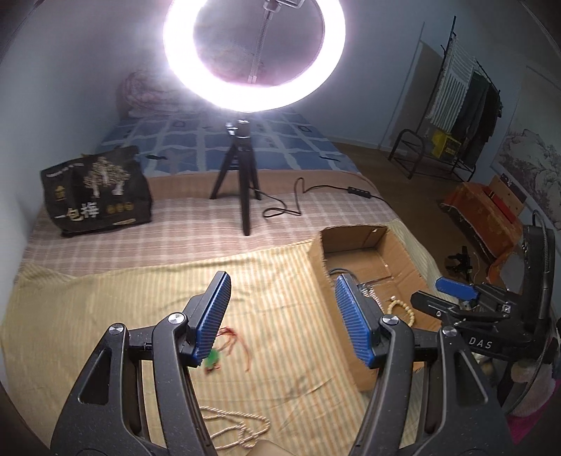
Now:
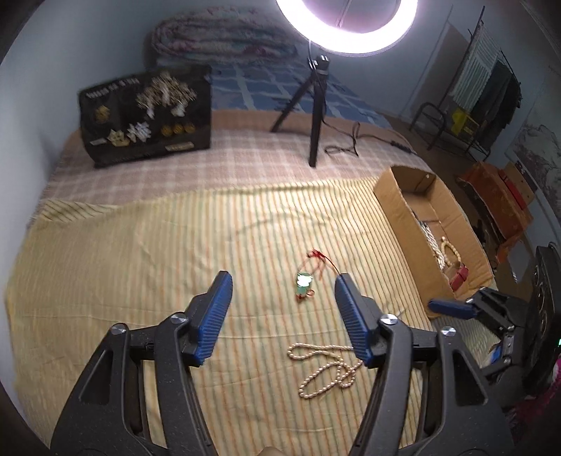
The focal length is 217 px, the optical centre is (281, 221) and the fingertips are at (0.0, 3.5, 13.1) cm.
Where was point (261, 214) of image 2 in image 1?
[182, 291]
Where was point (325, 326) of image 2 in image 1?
[230, 395]
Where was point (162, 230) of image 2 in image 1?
[106, 302]
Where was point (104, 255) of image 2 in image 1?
[67, 317]
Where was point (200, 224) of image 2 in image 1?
[133, 299]
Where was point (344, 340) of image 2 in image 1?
[248, 409]
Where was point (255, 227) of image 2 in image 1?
[176, 304]
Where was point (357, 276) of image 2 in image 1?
[269, 352]
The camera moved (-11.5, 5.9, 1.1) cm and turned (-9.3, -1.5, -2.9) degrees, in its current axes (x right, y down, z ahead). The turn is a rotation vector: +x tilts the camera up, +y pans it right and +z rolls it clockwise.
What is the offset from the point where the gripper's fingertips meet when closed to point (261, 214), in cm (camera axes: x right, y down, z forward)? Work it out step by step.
Match in image 1: (182, 291)
Lens distortion: too large to triangulate
Estimated depth ≈ 28.9 cm
Right of the camera = (x - centre x) * depth / focal length = (261 - 281) * 28.9 / 217 = -2.7 cm
Down from the camera = (y - centre y) * depth / focal length = (214 - 221) * 28.9 / 217 = -0.9 cm
Offset = (right, down, depth) - fingertips = (-2.7, -0.9, 28.9) - (0.0, 3.5, 13.1) = (-2.7, -4.4, 15.8) cm
Between the fingers? no
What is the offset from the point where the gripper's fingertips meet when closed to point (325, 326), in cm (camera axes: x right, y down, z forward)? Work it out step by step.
Match in image 1: (230, 395)
Lens distortion: too large to triangulate
Estimated depth ≈ 21.7 cm
Right of the camera ≈ 4.9 cm
Down from the camera ≈ 11.6 cm
Offset = (right, down, depth) - fingertips = (4.9, 11.6, 21.7) - (0.0, 3.5, 13.1) = (4.9, 8.1, 8.6) cm
Between the fingers? no
